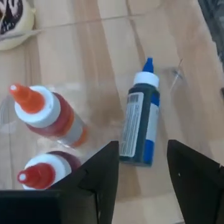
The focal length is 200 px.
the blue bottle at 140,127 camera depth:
19.2 cm.
